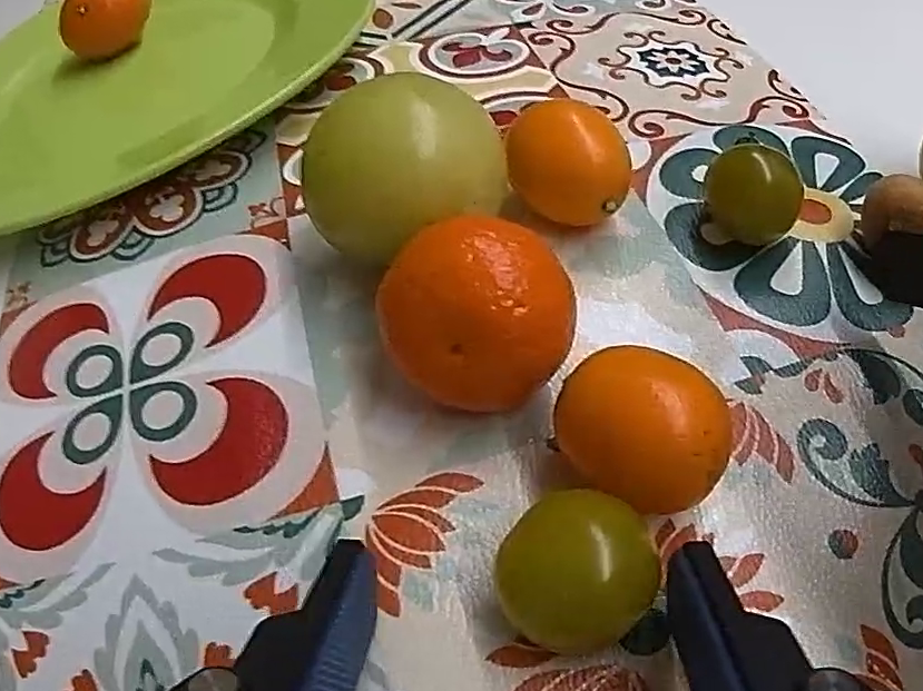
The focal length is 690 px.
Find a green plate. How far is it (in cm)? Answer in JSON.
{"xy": [37, 136], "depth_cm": 21.0}
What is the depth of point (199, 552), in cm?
13.0
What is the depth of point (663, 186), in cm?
19.4
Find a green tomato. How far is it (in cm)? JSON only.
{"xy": [575, 568], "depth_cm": 10.9}
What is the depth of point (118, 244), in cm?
18.1
